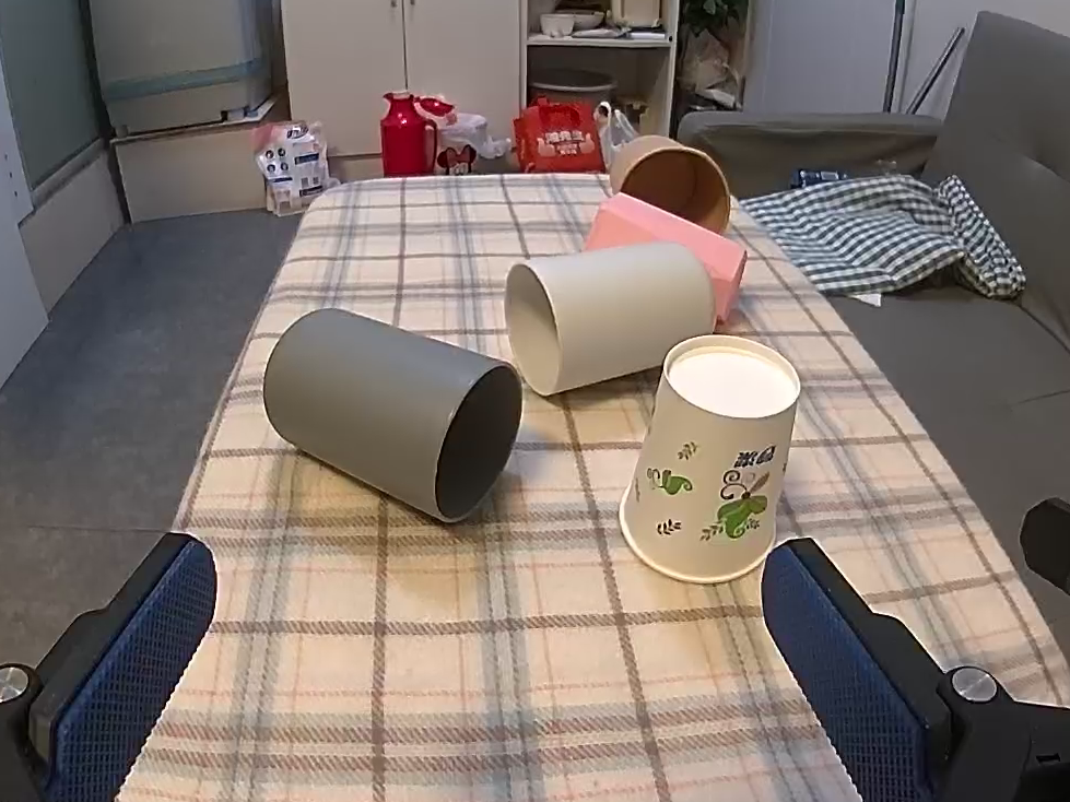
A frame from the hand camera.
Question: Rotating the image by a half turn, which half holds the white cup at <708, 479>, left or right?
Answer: left

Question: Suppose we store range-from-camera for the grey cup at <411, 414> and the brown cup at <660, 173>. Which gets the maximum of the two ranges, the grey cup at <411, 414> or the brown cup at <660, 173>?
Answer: the brown cup

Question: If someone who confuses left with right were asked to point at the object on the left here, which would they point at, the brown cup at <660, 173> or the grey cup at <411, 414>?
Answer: the brown cup

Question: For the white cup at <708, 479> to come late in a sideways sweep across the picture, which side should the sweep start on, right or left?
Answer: left

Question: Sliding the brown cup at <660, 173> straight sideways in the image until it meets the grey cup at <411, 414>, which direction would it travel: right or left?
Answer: left

